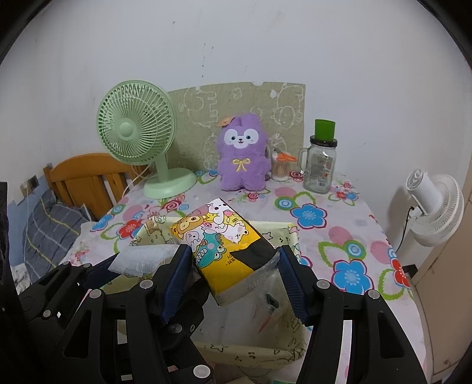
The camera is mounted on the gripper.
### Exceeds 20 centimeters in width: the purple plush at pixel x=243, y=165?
no

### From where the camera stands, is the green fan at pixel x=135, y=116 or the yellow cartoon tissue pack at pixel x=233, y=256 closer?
the yellow cartoon tissue pack

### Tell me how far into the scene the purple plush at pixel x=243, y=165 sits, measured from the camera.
44.7 centimeters

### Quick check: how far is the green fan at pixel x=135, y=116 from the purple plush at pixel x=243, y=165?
28.5 centimeters

